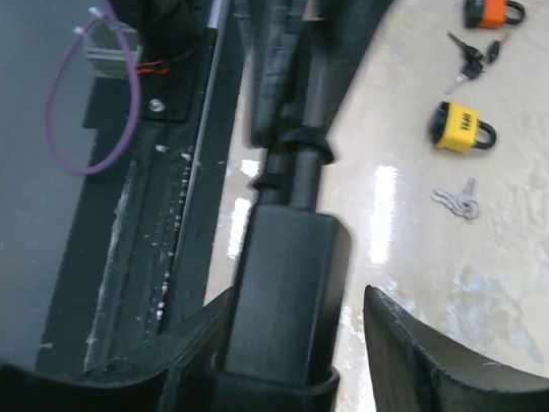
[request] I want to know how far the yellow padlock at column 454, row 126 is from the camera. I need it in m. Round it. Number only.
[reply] 0.41
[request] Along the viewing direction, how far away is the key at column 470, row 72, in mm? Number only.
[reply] 457
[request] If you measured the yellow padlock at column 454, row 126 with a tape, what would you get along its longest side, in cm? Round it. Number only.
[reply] 7
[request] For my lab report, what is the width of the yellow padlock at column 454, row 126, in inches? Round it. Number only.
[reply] 2
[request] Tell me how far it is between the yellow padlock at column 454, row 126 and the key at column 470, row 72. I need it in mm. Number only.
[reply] 94
